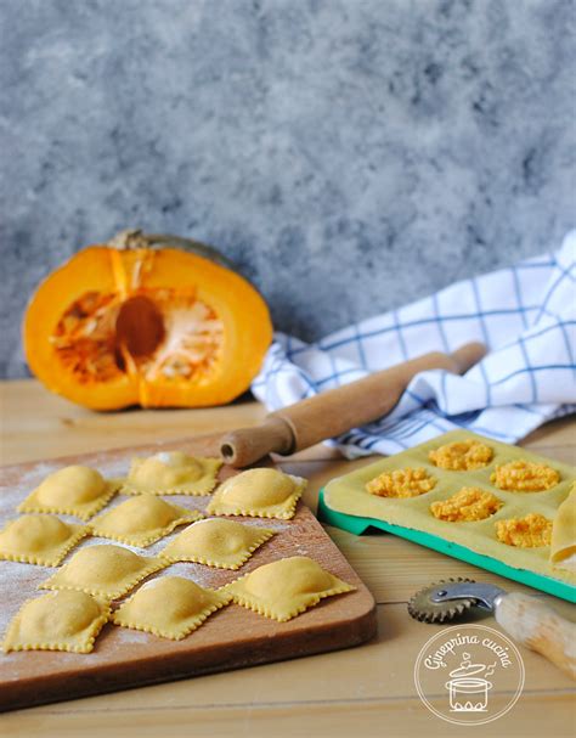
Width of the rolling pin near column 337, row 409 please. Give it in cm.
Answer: 2.9 cm
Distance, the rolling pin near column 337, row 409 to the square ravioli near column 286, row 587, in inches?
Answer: 10.5 in
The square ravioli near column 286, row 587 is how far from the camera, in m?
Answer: 0.774 m
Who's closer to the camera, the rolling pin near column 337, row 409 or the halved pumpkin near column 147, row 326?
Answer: the rolling pin
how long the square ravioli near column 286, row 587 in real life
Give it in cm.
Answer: 7.0 cm
